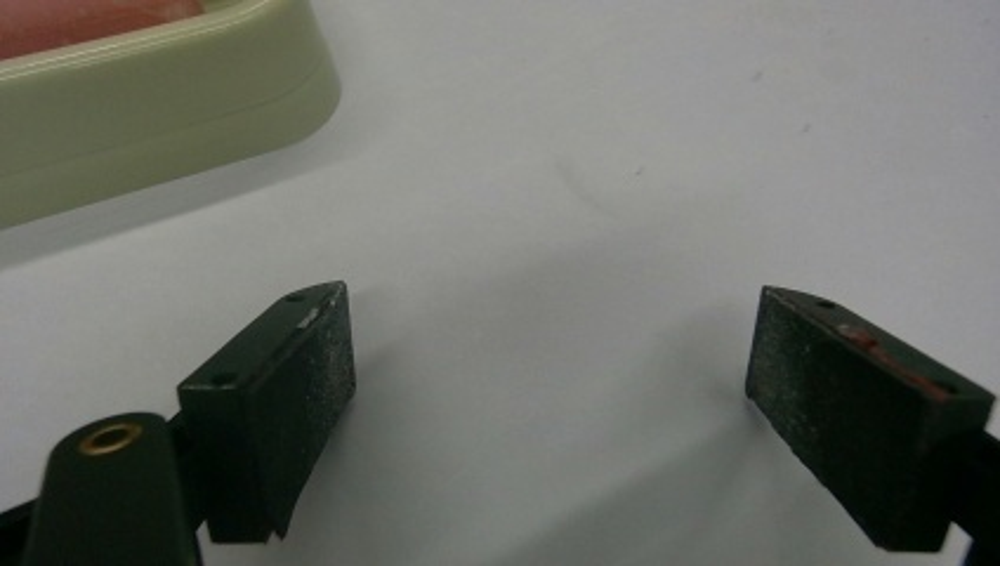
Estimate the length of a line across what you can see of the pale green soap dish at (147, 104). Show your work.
Physical size ≈ 3.3 cm
Edge pixels: (133, 32), (175, 175)
Size in pixels = √((175 - 133)² + (175 - 32)²) = 149 px
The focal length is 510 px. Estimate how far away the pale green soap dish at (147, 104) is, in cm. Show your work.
Distance = focal length · physical size / size in pixels = 510 · 3.3 / 149 = 11.3 cm
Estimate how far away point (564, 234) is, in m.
0.122
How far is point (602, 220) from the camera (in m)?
0.124
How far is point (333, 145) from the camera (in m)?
0.133
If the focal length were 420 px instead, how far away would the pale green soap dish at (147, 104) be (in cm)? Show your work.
Distance = focal length · physical size / size in pixels = 420 · 3.3 / 149 = 9.3 cm
